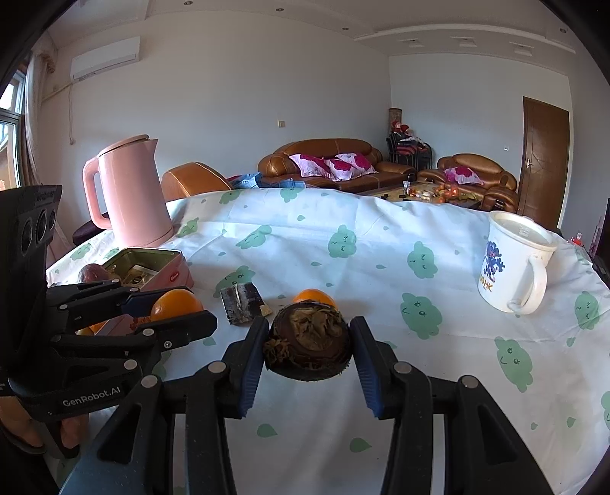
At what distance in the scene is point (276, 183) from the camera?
1.658m

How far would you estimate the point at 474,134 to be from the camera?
2.669m

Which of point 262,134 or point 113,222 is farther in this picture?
point 262,134

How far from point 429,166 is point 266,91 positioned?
296.1 cm

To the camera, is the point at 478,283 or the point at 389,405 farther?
the point at 478,283

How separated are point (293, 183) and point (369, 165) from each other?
1.776m

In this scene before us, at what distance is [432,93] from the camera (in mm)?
2893

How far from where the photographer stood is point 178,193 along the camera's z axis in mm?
1278

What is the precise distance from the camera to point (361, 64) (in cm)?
286.8

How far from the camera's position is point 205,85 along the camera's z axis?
183.1cm

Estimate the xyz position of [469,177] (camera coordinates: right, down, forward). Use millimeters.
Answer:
(2203, -1158, 2471)

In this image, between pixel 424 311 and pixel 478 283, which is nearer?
pixel 424 311

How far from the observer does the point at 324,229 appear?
373mm

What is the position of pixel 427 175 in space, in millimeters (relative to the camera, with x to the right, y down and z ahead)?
(1706, -1236, 2865)

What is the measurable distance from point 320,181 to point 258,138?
42.06 inches

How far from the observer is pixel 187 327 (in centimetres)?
12.4

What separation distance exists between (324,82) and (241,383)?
373.7 cm
